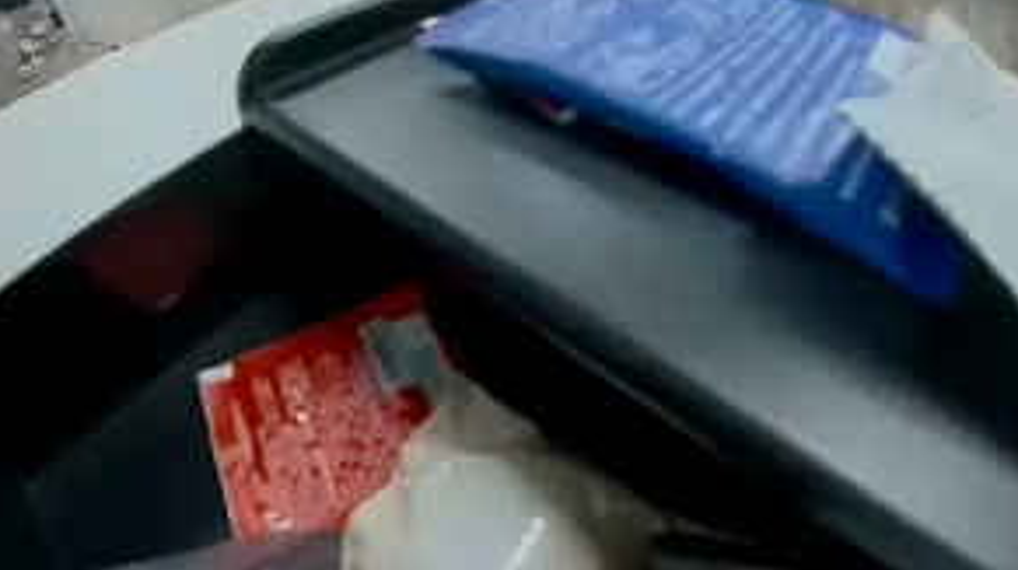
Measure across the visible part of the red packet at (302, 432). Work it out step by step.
Actual span ~ 6.7 cm
Endpoints: (218, 468), (454, 370)
Span in the image = sqrt((454 - 218)**2 + (468 - 370)**2) = 256 px
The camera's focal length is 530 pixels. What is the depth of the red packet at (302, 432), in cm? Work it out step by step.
Depth = focal length * actual span / span in the image = 530 * 6.7 / 256 = 13.9 cm
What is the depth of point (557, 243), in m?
0.085
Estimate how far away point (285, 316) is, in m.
0.154
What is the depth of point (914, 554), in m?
0.051
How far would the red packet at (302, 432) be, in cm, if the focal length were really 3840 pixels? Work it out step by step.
Depth = focal length * actual span / span in the image = 3840 * 6.7 / 256 = 100.5 cm
